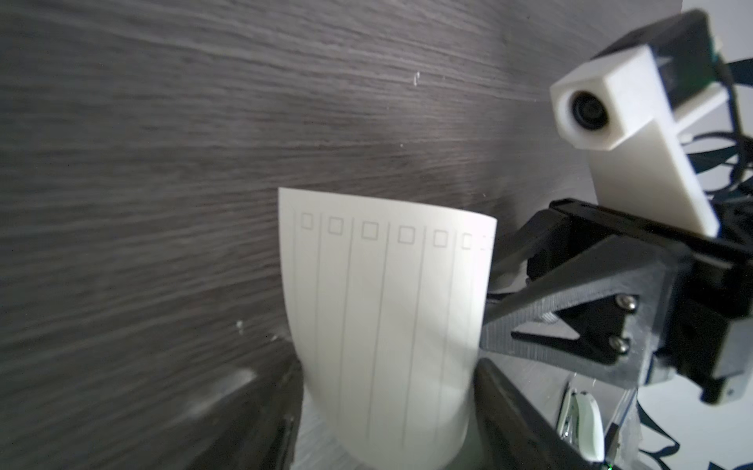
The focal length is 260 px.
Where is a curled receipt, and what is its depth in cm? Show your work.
Pixel: (385, 265)
Edge pixels: (289, 322), (477, 346)
Size in pixels = √((477 - 289)² + (346 - 322)²) = 190 px
True size ≈ 6.6 cm
Distance from the camera = focal length · true size / size in pixels = 260 · 6.6 / 190 = 9.0 cm
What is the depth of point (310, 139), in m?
0.088
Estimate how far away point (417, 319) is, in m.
0.084
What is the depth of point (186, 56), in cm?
6.7
